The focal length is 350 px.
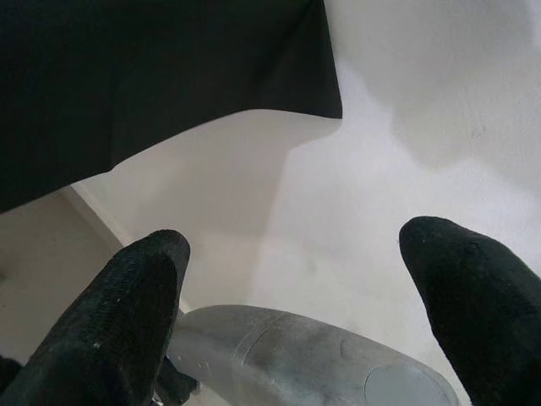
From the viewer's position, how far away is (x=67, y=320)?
0.205 feet

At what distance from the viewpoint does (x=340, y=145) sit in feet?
1.180

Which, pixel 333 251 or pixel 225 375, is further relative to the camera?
pixel 333 251

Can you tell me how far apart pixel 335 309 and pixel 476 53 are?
0.370 meters

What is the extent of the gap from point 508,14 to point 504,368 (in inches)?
10.84

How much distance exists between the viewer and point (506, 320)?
0.062 meters

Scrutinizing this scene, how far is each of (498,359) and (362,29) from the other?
0.948 feet

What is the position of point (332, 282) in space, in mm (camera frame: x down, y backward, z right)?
(112, -477, 82)

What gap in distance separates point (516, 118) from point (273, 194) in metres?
0.263

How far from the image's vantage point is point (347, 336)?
0.256 meters

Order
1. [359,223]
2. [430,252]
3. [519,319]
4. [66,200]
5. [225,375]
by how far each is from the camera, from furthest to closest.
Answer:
[66,200]
[359,223]
[225,375]
[430,252]
[519,319]

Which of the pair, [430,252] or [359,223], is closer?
[430,252]

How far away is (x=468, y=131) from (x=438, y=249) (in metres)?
0.261

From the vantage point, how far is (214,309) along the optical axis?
0.338 meters

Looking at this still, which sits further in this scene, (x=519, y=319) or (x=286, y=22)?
(x=286, y=22)

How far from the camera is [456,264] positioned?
3.04 inches

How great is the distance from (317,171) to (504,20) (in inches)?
8.24

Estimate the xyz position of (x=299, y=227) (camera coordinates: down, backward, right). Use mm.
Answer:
(32, -451, 35)

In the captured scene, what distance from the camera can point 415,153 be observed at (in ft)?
1.079

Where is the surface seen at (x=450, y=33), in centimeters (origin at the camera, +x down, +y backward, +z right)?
(-13.2, -26.5, 13.8)

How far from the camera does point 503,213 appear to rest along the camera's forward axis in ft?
1.060

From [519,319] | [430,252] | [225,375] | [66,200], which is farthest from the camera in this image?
[66,200]

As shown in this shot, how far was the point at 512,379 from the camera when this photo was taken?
0.061 meters
